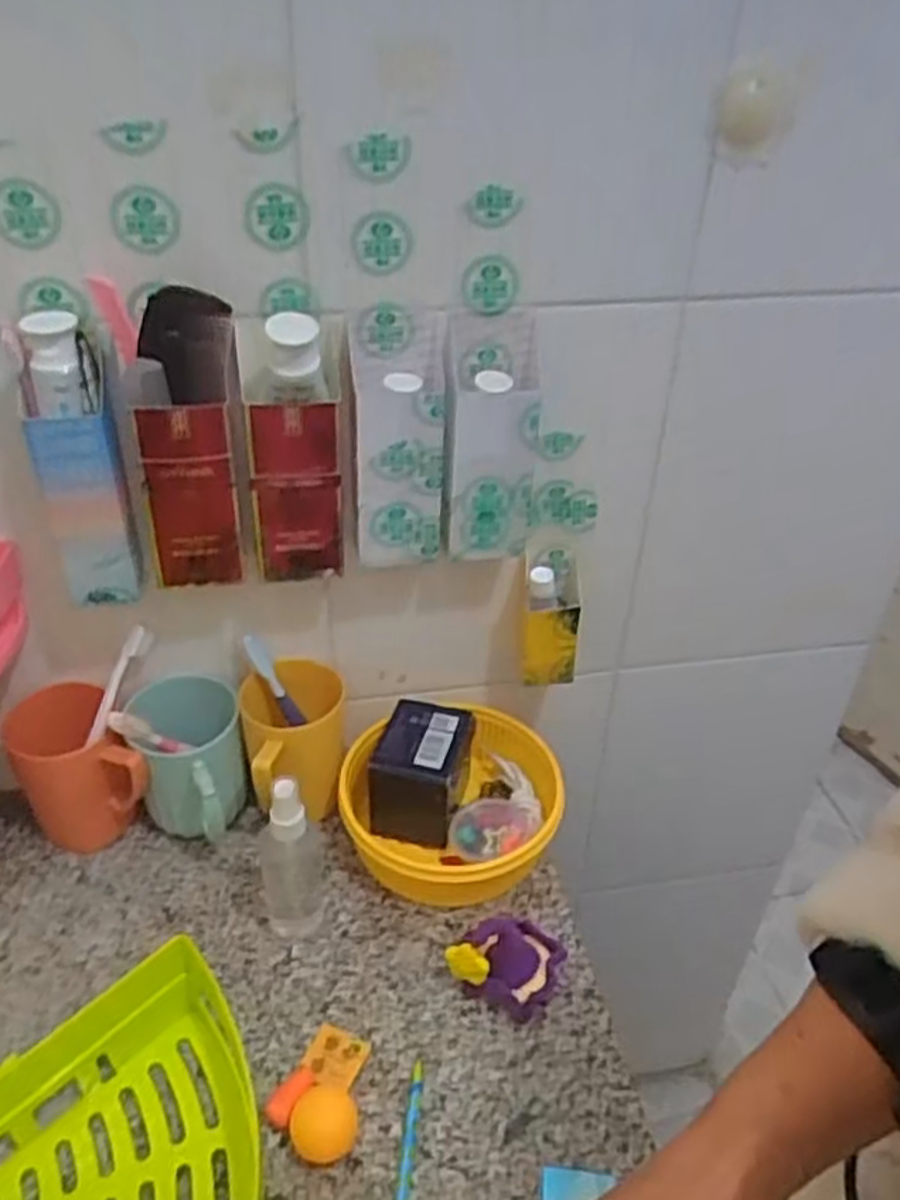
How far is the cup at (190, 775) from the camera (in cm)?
68.0
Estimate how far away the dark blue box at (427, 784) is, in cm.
69.8
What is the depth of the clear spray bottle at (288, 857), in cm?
60.4
